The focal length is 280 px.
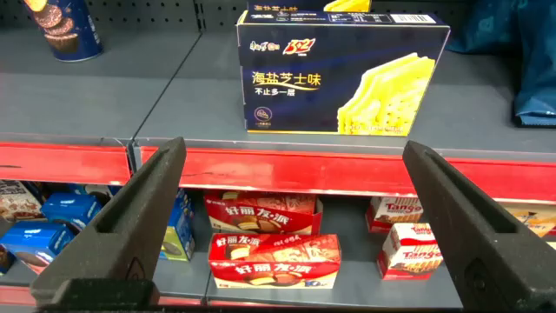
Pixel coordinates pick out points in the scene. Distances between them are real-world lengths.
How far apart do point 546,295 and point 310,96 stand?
19.3cm

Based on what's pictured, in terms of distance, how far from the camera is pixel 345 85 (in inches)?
9.01

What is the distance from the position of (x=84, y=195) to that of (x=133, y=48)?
12.17 inches

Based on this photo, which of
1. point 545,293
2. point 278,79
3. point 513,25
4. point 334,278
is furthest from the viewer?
point 334,278

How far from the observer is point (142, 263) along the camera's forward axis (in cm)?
8.0

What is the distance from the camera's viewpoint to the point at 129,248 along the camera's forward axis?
0.240 ft

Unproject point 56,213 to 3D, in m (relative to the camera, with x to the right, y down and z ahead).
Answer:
(-0.392, 0.102, 0.504)

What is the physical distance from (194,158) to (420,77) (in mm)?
200

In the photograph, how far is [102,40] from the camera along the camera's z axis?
430mm

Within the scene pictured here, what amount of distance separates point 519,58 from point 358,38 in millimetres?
295

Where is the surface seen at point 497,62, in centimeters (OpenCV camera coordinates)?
(27.9, -11.9, 35.3)

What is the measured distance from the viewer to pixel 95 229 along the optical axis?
0.075m

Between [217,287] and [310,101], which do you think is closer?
[310,101]

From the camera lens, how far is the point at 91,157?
272mm

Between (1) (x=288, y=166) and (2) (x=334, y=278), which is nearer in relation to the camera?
(1) (x=288, y=166)

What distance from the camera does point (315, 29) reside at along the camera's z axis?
0.655 ft

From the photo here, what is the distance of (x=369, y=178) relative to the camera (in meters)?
0.257

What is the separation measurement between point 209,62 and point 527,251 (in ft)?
1.194

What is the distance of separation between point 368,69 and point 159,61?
0.283 meters

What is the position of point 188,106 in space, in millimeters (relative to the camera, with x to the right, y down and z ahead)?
(-92, -53, 300)

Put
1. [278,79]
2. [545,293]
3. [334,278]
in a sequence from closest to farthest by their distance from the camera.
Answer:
1. [545,293]
2. [278,79]
3. [334,278]

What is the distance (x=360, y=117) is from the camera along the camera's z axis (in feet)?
0.800
